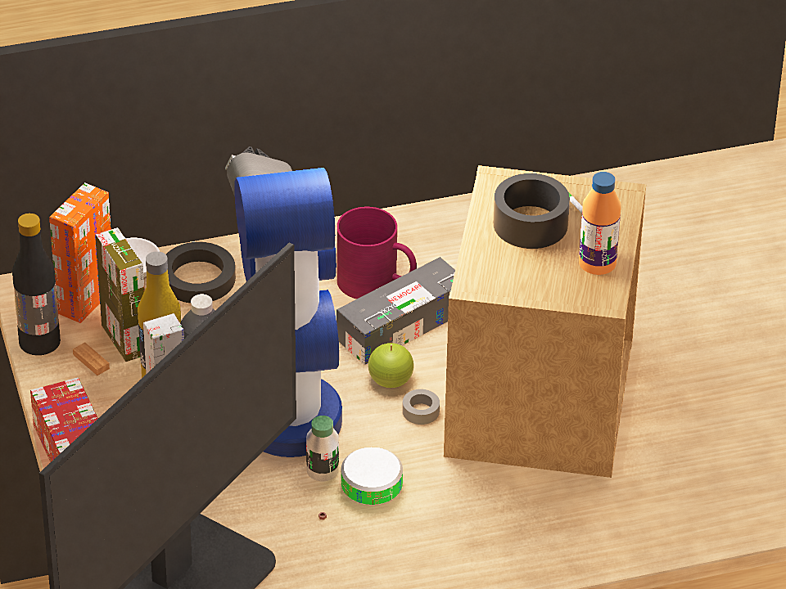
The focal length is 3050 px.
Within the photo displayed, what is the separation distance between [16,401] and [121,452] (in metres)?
1.257

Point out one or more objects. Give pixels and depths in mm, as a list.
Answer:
- bottle [322, 450]: 4164 mm
- block [91, 358]: 4365 mm

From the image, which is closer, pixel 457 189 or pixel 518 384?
pixel 518 384

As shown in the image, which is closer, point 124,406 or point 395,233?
point 124,406

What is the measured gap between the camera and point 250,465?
422.7cm

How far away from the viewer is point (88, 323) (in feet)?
14.560

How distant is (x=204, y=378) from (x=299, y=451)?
390 mm

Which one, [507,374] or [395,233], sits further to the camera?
[395,233]

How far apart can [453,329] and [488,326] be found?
4.9cm

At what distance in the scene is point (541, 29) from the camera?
4.773 metres

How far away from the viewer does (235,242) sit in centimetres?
457.5

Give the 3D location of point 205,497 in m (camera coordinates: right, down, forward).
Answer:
(-0.247, 0.267, 4.005)

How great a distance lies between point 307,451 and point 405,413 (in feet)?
0.588

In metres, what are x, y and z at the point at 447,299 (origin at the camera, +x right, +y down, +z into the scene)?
(0.079, 0.008, 4.419)

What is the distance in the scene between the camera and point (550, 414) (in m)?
4.155

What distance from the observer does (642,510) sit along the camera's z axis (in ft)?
13.687

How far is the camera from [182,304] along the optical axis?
4.471 metres

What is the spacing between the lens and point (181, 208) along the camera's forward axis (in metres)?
4.811
